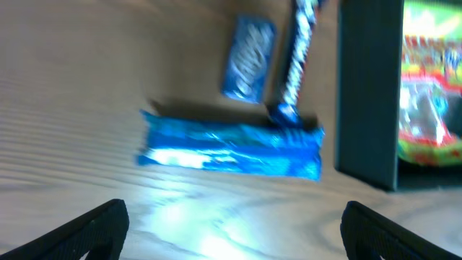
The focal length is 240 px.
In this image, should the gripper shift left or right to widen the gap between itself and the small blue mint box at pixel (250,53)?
left

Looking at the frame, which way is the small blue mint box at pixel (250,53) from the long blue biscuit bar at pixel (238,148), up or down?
up

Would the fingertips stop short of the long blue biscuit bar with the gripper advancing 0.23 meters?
no

